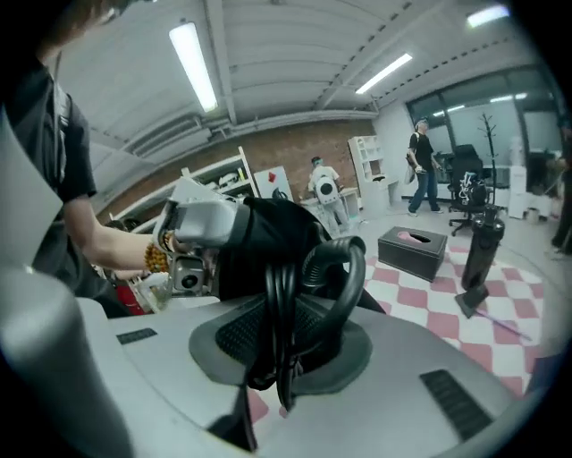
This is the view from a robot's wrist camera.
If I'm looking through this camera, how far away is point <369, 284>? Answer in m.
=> 0.36 m.
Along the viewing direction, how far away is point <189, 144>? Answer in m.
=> Point <189, 144> sits about 2.11 m away.
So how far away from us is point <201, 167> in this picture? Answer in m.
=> Roughly 2.54 m from the viewpoint.
